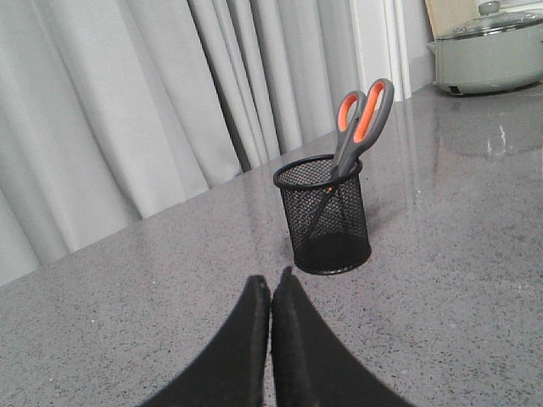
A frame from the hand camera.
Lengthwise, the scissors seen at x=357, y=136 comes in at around 0.109 metres.
